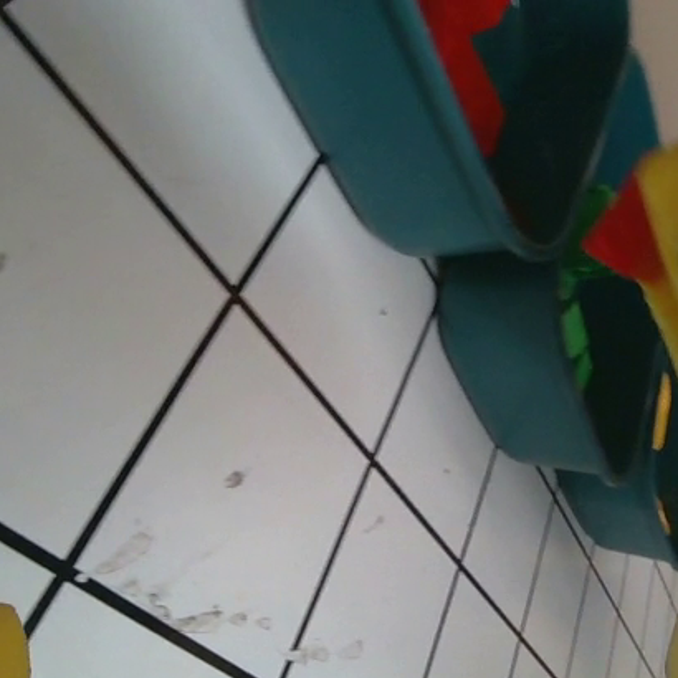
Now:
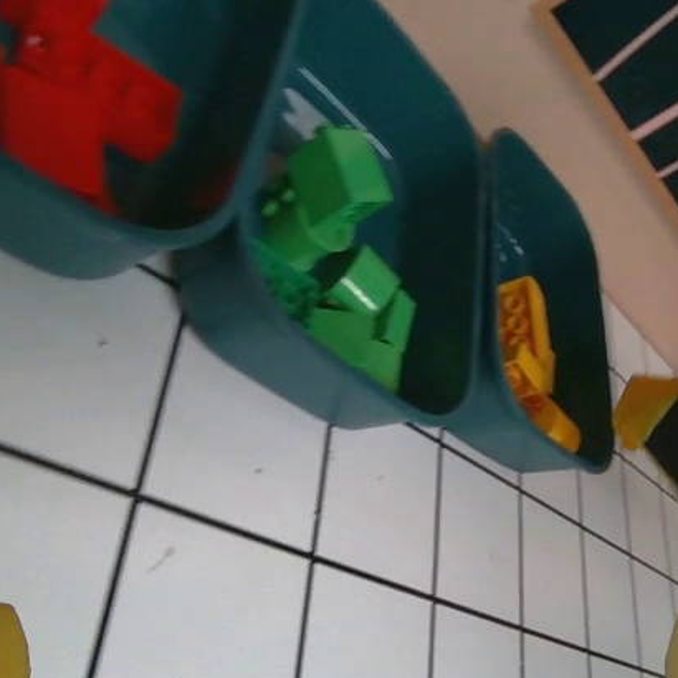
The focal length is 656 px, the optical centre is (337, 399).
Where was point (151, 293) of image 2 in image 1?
[420, 281]
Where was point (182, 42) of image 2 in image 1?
[490, 66]
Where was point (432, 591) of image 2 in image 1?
[521, 629]
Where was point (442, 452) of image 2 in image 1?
[553, 505]
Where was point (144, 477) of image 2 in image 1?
[381, 445]
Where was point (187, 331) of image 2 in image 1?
[434, 325]
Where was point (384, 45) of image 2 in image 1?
[637, 130]
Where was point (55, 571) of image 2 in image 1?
[311, 505]
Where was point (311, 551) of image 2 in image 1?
[461, 559]
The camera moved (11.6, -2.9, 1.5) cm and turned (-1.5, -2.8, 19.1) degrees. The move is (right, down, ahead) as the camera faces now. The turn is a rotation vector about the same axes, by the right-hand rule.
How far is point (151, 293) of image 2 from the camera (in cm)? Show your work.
In image 1: (420, 281)
Lens distortion: small
With the camera's turn undone = (420, 281) rotated by (1.5, 2.8, -19.1) degrees = (406, 236)
Parallax in x = 406 − 151 = 255 px
Pixels from centre = 406 − 337 = 69 px
Depth = (focal length × move right − pixels from centre × move ahead) / parallax = (656 × 11.6 − 69 × 1.5) / 255 = (7609.6 − 103.5) / 255 = 7506.1 / 255 = 29.4 cm
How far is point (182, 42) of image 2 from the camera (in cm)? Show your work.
In image 1: (490, 66)
Lens distortion: small
With the camera's turn undone = (490, 66) rotated by (1.5, 2.8, -19.1) degrees = (402, 3)
Parallax in x = 402 − 182 = 220 px
Pixels from centre = 402 − 337 = 65 px
Depth = (focal length × move right − pixels from centre × move ahead) / parallax = (656 × 11.6 − 65 × 1.5) / 220 = (7609.6 − 97.5) / 220 = 7512.1 / 220 = 34.1 cm
